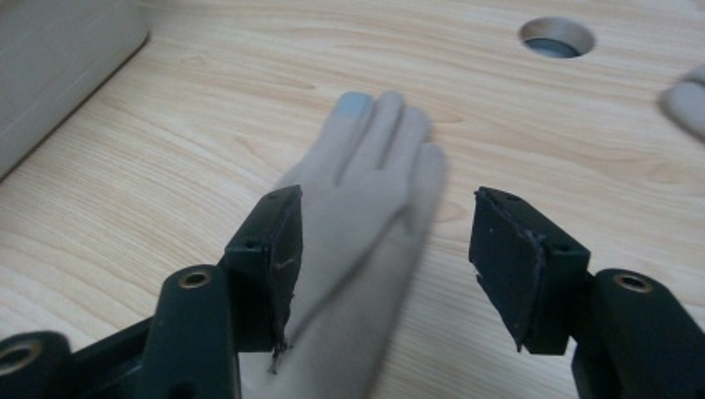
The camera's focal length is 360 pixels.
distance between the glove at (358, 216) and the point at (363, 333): 49 mm
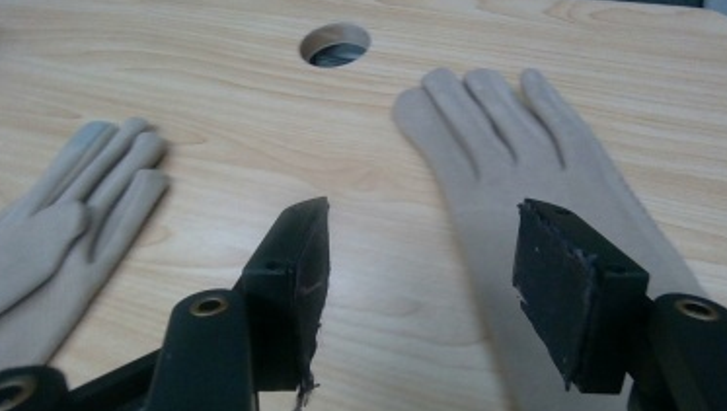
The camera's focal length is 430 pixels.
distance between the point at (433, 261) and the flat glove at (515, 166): 59 mm
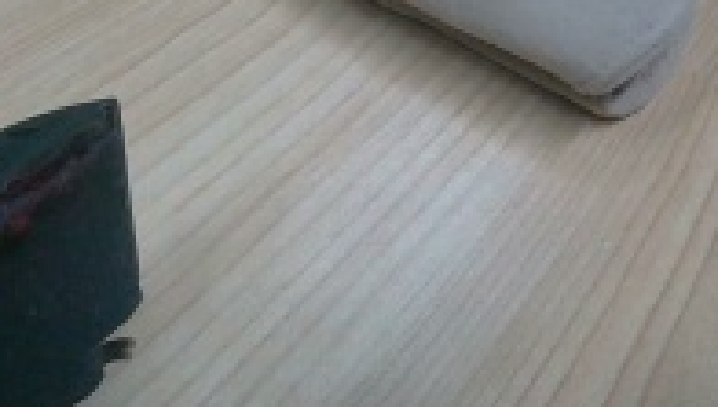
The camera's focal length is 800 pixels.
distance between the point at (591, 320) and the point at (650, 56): 56 mm
